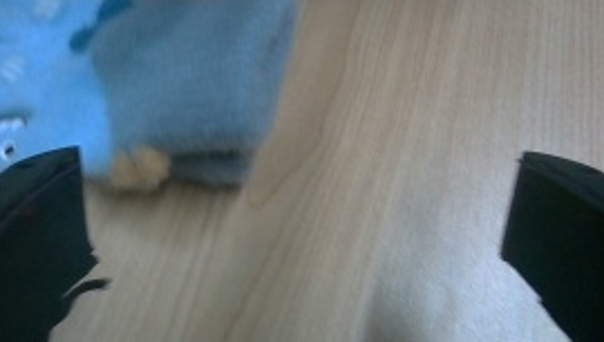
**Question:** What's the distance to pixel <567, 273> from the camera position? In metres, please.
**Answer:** It's 0.085 m away.

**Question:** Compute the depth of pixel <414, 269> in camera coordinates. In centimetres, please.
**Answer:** 14.0 cm or so.

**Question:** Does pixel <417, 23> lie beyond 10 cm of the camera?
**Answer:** yes

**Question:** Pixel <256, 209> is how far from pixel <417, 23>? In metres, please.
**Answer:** About 0.100 m, straight-line.

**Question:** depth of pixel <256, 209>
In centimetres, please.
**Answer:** Somewhere near 14.7 cm.

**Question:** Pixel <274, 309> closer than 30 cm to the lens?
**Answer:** yes

